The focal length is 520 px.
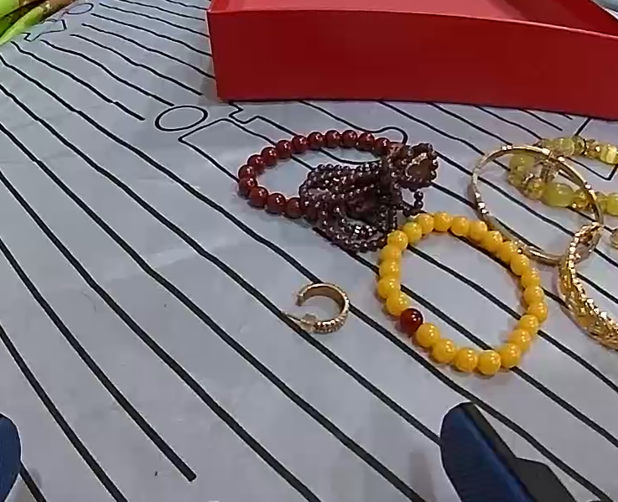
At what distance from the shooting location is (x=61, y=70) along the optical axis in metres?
0.289

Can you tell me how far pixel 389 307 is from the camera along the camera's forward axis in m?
0.163

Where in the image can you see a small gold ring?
(320, 307)

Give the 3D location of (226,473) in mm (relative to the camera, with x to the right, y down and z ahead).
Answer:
(-20, 58, 125)

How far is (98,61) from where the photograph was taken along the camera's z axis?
29.5cm

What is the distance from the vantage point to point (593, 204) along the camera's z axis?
7.97 inches

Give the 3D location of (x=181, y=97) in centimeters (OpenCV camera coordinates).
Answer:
(-6.6, -8.3, 26.2)

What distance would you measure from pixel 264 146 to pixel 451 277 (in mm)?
103

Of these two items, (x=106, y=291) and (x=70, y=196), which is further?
(x=70, y=196)

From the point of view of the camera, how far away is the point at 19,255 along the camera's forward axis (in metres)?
0.177

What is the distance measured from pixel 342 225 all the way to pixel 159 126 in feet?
0.366

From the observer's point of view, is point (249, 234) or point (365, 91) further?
point (365, 91)

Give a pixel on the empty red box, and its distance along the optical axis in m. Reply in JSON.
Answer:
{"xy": [418, 59], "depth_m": 0.238}

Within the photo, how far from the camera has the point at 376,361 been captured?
0.153m

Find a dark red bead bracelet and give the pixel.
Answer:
(309, 172)

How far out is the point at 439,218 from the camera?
0.623ft

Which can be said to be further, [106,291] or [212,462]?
[106,291]

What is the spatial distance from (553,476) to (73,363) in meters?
0.136

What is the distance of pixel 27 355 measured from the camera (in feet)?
0.480

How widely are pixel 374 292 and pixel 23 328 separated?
0.120 meters

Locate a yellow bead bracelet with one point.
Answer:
(464, 290)
